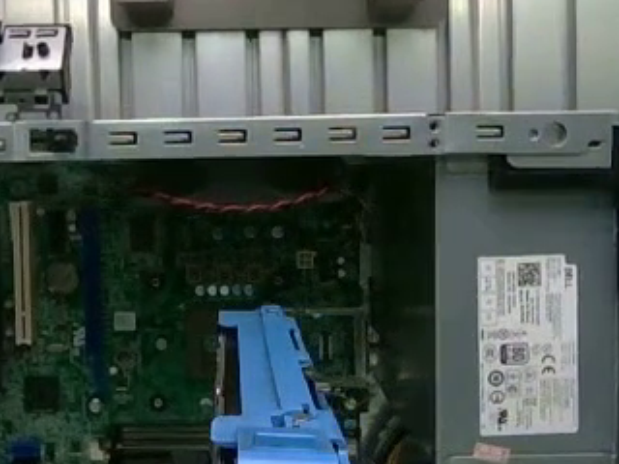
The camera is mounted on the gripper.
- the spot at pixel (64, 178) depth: 45.0 cm.
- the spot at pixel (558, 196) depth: 33.6 cm.
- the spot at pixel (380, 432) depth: 49.0 cm.
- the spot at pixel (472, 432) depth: 34.2 cm.
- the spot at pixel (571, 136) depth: 32.0 cm.
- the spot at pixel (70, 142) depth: 29.7 cm.
